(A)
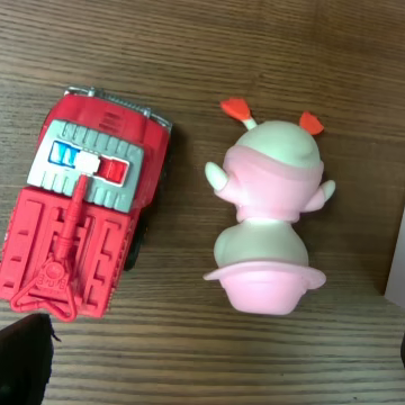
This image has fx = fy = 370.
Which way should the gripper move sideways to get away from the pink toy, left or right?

left

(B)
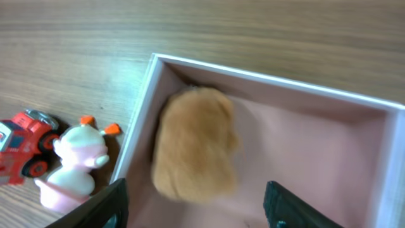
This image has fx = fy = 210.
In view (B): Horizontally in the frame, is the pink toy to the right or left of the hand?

left

